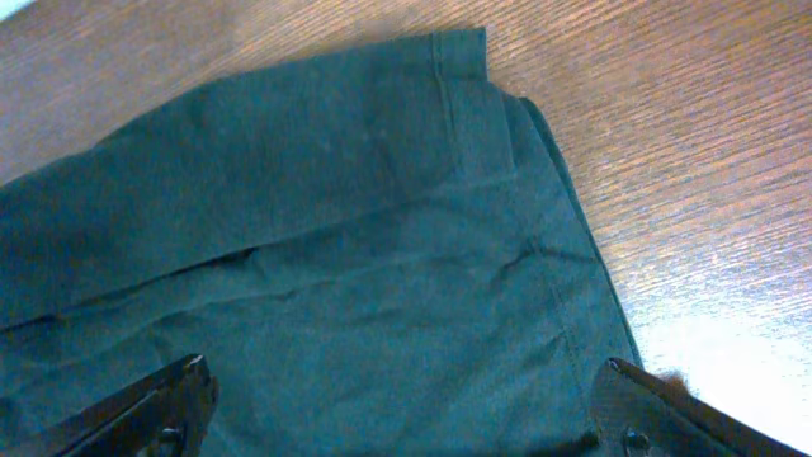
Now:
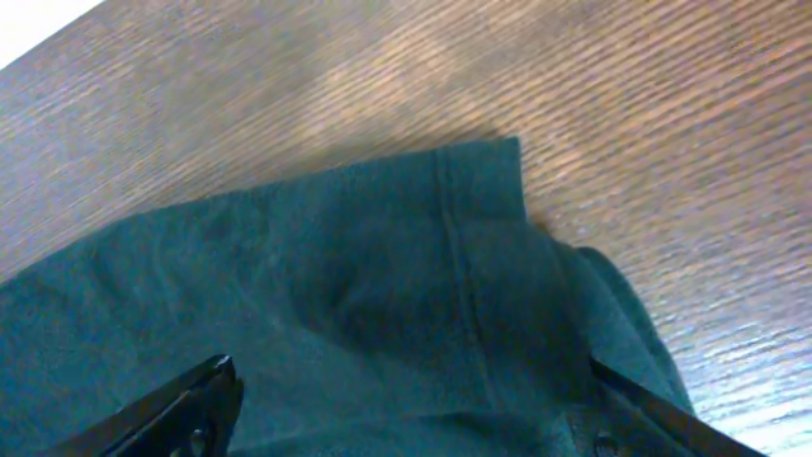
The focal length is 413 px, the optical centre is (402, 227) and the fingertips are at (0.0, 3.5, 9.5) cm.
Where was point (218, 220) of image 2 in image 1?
[285, 79]
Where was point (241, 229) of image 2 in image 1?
[303, 83]
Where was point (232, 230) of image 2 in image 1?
[296, 84]
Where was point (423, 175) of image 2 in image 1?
[423, 51]
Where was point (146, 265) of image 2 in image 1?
[230, 111]
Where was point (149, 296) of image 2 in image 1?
[232, 133]
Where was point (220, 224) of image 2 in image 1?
[284, 83]
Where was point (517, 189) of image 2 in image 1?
[482, 62]
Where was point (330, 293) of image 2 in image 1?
[366, 118]
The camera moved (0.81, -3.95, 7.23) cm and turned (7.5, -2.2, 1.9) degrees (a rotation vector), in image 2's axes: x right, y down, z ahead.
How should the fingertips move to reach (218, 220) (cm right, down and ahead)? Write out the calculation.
In image 1: (285, 79)
Lens distortion: small
With the camera's turn undone = (285, 79) rotated by (-7.5, 2.2, -1.9) degrees = (302, 142)
Disparity in x = 302 - 218 = 84 px
Pixels from centre = 302 - 402 = -100 px
Depth = (focal length · move right - pixels from centre · move ahead) / disparity = (413 · 0.81 - (-100) · 7.23) / 84 = (334.53 - (-723)) / 84 = 1057.53 / 84 = 12.6 cm
Right of the camera = (x - centre x) · depth / focal length = (218 - 402) · 12.6 / 413 = -5.6 cm
Down from the camera = (y - centre y) · depth / focal length = (220 - 227) · 12.6 / 413 = -0.2 cm
From the fingertips = (right, down, depth) - fingertips = (-5.6, -0.2, 12.6) - (0.0, 3.5, 9.5) = (-5.6, -3.7, 3.1) cm
Between the fingers? no
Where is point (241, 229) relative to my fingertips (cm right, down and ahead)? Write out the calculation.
In image 1: (303, 83)
Lens distortion: small
With the camera's turn undone = (303, 83) rotated by (-7.5, 2.2, -1.9) degrees = (319, 145)
Disparity in y = 145 - 229 = -84 px
Pixels from centre = 145 - 227 = -82 px
Depth = (focal length · move down - pixels from centre · move ahead) / disparity = (413 · (-3.95) - (-82) · 7.23) / (-84) = (-1631.35 - (-592.86)) / (-84) = -1038.49 / (-84) = 12.4 cm
Right of the camera = (x - centre x) · depth / focal length = (241 - 402) · 12.4 / 413 = -4.8 cm
Down from the camera = (y - centre y) · depth / focal length = (229 - 227) · 12.4 / 413 = 0.1 cm
From the fingertips = (right, down, depth) - fingertips = (-4.8, 0.1, 12.4) - (0.0, 3.5, 9.5) = (-4.8, -3.4, 2.9) cm
Between the fingers? no
